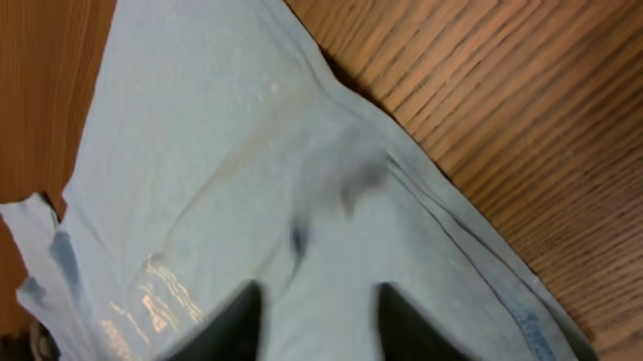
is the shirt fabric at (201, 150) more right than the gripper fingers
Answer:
no
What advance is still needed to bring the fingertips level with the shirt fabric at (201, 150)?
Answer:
approximately 0.154 m
